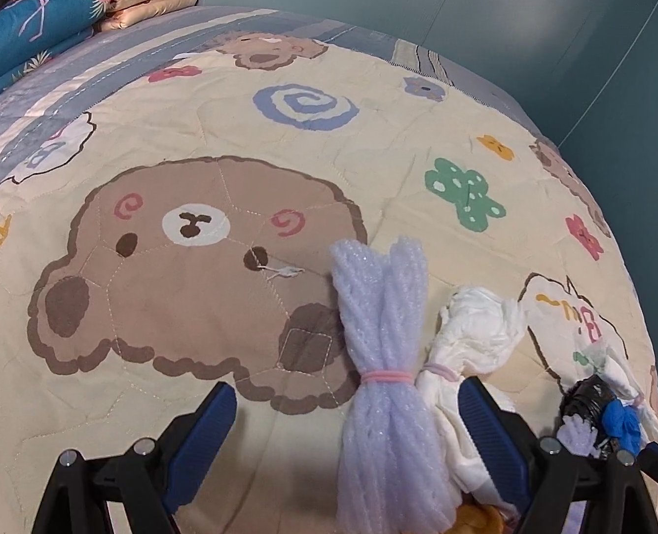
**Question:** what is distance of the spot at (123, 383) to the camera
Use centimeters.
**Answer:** 12.2 cm

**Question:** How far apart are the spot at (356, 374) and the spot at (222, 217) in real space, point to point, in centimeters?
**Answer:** 13.2 cm

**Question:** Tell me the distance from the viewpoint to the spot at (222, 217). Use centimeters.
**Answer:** 19.4 cm

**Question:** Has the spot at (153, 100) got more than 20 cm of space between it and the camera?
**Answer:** Yes

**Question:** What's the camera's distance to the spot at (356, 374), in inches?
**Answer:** 6.1 in

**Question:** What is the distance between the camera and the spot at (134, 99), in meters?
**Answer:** 0.262 m

